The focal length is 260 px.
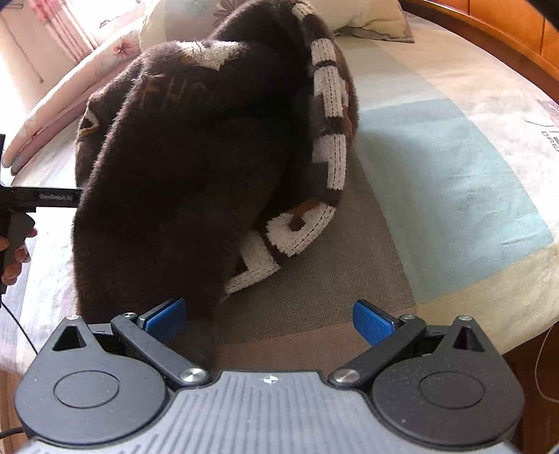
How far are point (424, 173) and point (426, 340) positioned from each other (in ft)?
0.682

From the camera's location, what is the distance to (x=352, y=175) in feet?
0.822

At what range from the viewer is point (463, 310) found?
162 millimetres

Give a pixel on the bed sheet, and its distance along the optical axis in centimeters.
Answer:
[436,167], 22.8 centimeters

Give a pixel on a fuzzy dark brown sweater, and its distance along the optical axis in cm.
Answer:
(196, 167), 19.9 cm

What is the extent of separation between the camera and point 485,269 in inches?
6.61

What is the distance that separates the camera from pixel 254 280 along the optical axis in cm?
19.8

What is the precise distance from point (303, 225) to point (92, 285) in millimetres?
181

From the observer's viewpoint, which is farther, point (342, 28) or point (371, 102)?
point (342, 28)

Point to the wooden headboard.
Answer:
(495, 21)

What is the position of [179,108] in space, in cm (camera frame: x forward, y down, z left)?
(17.9, -10.3, 7.2)

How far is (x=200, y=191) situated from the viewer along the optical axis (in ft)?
0.665

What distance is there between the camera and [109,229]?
0.191m

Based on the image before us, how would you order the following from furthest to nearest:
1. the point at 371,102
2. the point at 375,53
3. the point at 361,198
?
the point at 375,53, the point at 371,102, the point at 361,198

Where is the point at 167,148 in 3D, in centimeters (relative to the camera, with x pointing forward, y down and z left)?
(18.7, -7.2, 8.2)

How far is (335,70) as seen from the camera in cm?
15.8

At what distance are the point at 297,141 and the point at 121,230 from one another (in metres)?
0.166

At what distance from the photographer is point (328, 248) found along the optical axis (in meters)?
0.221

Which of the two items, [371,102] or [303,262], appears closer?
[303,262]

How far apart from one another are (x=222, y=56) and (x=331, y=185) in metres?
0.147
